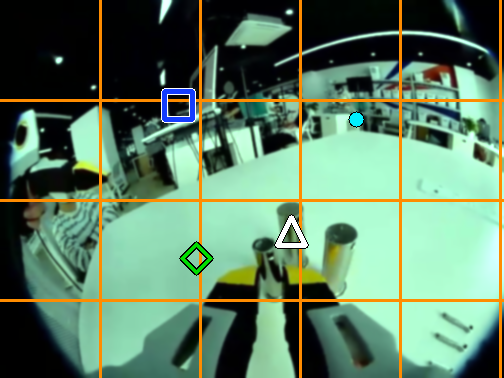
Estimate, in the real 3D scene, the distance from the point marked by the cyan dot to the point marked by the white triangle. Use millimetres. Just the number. 3933
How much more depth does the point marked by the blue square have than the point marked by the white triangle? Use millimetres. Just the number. 3840
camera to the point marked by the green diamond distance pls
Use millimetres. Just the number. 172
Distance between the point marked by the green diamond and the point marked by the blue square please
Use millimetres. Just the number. 5179
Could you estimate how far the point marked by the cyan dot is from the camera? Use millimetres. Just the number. 3029
